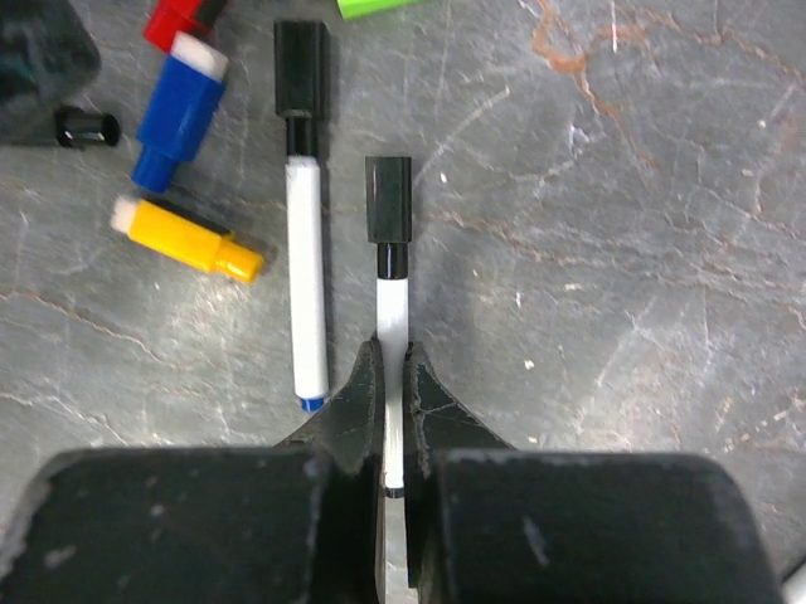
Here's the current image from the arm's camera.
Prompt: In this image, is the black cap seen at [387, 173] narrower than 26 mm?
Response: Yes

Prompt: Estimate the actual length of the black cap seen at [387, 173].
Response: 22 mm

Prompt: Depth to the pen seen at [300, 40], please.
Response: 122 mm

